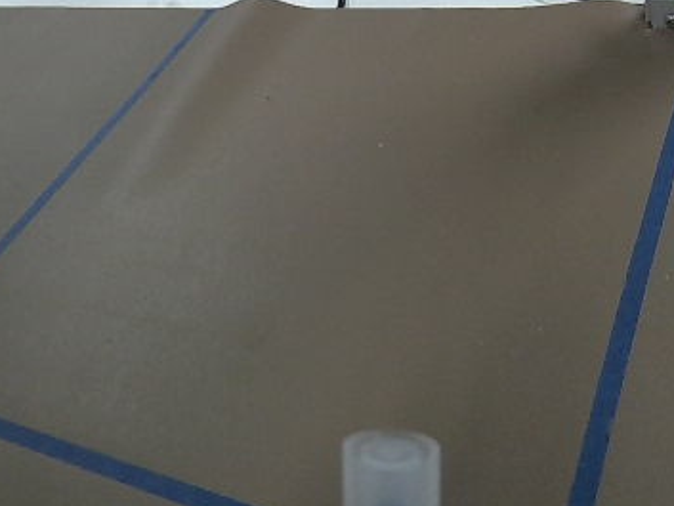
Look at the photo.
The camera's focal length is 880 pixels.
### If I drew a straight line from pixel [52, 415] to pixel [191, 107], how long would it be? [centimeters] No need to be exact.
26 centimeters

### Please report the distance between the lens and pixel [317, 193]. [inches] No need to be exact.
21 inches

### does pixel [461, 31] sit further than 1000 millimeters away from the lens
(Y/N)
N

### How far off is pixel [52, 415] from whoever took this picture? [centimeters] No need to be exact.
47 centimeters

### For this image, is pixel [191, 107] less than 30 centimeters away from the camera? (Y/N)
N

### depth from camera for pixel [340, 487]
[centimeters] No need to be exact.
40 centimeters

